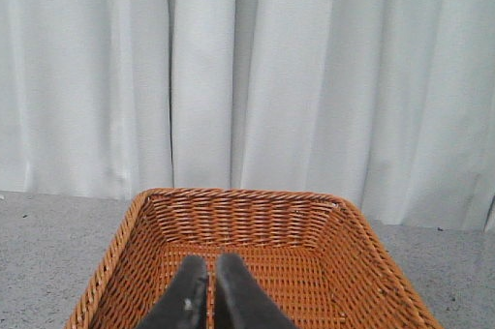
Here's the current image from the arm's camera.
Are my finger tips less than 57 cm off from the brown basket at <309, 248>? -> Yes
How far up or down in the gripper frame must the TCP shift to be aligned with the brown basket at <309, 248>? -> 19.4 cm down
